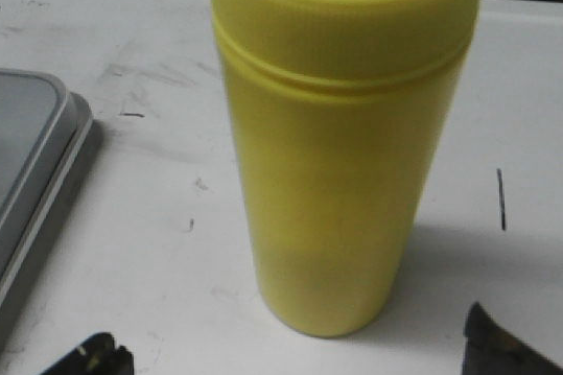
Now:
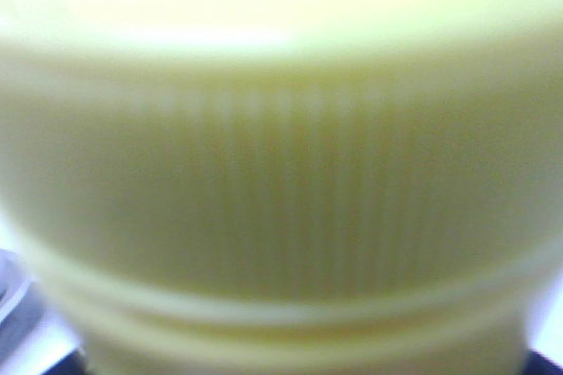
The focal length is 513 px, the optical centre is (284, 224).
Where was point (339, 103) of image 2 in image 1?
out of view
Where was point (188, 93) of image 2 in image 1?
out of view
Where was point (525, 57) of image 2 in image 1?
out of view
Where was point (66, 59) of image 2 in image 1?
out of view
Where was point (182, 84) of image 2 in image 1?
out of view
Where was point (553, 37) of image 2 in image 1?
out of view
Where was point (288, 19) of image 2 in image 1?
out of view
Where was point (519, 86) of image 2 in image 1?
out of view
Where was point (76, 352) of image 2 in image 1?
on the gripper
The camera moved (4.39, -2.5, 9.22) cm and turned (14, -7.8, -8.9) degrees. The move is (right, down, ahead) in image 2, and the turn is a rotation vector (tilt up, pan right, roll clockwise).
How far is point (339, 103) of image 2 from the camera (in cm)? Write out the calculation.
Same point in image 1: out of view, so can't triangulate
Depth by eye ≈ 9.2 cm
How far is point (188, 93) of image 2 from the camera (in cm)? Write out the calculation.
Same point in image 1: out of view, so can't triangulate
Depth by eye ≈ 9.5 cm
